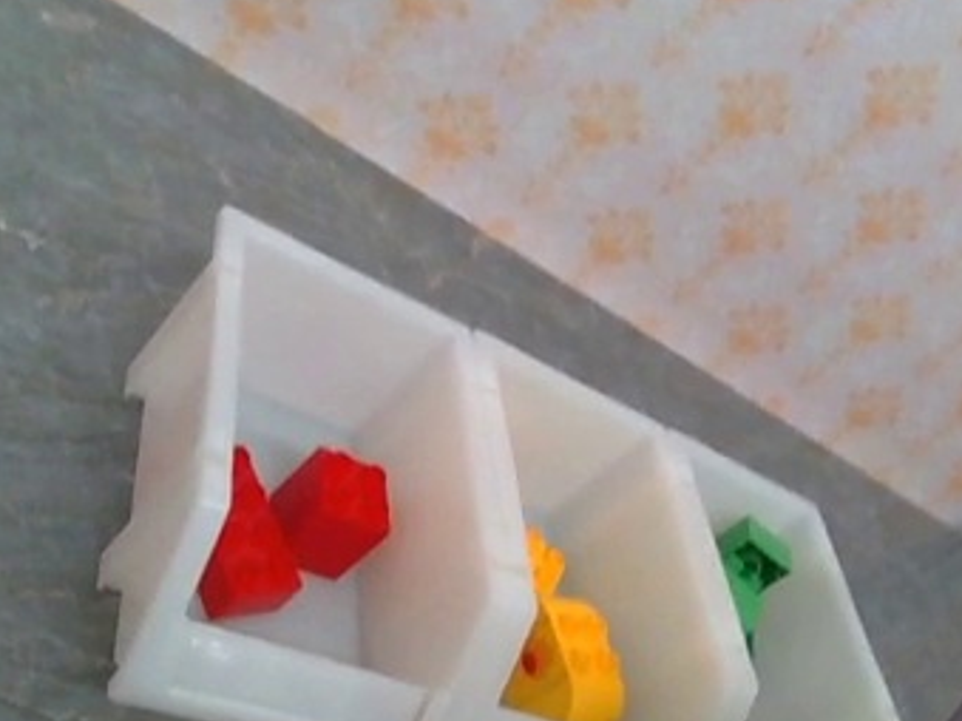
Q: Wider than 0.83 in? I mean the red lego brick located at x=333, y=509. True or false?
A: True.
